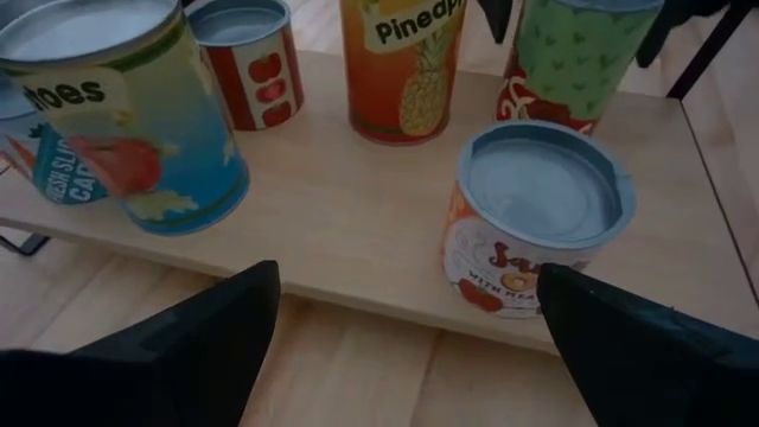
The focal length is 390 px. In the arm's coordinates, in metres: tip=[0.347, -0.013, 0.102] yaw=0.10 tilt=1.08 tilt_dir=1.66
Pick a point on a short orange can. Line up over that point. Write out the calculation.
Short orange can: pixel (534, 225)
Where the gripper would land: (398, 402)
Error right in the image: about 0.046 m
Error up in the image: about 0.033 m
Image right, in the arm's axes = (cos(yaw), sin(yaw)) = (cos(0.10), sin(0.10)) = (0.995, 0.100)
Image up, in the arm's axes = (-sin(yaw), cos(yaw)) = (-0.100, 0.995)
Move = error right * image right + error up * image up = 0.046 * (0.995, 0.100) + 0.033 * (-0.100, 0.995) = (0.042, 0.037) m
Goal = tip + move = (0.347, -0.013) + (0.042, 0.037) = (0.389, 0.024) m
Length of the move = sqrt(0.042^2 + 0.037^2) = 0.056 m
Lined up already (within 0.02 m)? 0.056 >= 0.02, so no
